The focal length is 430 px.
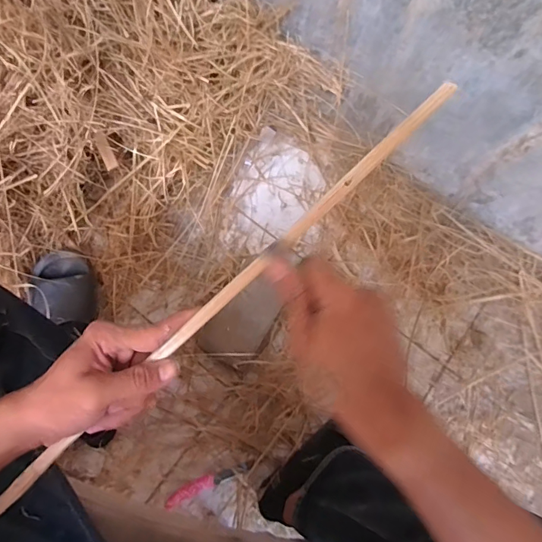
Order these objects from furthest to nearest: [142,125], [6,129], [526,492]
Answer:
1. [526,492]
2. [142,125]
3. [6,129]

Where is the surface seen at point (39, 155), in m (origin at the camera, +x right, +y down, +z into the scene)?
(-0.399, -0.199, 0.693)

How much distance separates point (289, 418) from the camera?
32.78 inches

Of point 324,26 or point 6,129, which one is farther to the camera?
point 324,26

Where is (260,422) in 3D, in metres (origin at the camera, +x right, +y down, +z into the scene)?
(-0.025, 0.273, 0.797)

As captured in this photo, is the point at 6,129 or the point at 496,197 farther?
the point at 496,197

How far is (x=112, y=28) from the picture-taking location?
715mm

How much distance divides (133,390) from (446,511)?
0.222 meters

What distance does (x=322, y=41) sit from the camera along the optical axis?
821mm

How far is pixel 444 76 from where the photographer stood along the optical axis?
736 millimetres

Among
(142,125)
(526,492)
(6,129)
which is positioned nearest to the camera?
(6,129)

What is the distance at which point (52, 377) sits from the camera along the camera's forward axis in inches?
12.50

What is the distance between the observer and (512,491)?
0.855 metres

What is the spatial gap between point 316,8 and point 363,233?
434mm

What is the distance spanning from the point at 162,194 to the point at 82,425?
592mm

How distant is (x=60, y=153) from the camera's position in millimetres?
693

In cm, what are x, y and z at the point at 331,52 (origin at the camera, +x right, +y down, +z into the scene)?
(11.1, -42.3, 83.4)

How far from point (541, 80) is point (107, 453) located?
0.927 meters

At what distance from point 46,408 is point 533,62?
741 millimetres

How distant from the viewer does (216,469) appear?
789 mm

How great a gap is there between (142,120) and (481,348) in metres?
0.792

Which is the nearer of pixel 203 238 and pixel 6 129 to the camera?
pixel 6 129

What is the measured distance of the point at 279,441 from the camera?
833 mm
